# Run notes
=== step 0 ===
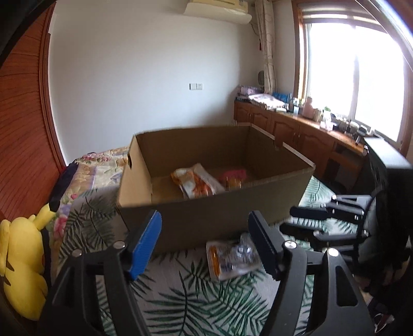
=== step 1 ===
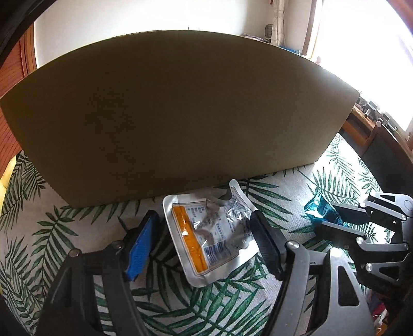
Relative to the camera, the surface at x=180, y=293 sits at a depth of 8.6 cm.
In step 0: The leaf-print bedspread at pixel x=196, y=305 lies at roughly 15.7 cm from the camera.
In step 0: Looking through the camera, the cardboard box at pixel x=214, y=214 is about 19.7 cm away.
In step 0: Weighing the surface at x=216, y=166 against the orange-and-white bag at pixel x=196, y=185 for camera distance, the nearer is the orange-and-white bag at pixel x=196, y=185.
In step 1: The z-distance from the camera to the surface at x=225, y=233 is 10.6 cm.
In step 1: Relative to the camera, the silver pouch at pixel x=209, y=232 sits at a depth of 10.4 cm.
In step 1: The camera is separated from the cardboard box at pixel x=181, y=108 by 7.1 cm.
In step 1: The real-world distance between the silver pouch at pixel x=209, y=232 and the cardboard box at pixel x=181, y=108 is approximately 8.0 cm.
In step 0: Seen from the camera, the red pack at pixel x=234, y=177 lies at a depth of 31.8 cm.
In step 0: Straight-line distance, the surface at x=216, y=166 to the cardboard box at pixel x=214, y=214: 25.5 cm.
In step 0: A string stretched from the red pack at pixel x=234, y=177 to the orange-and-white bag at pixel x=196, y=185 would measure 7.7 cm.
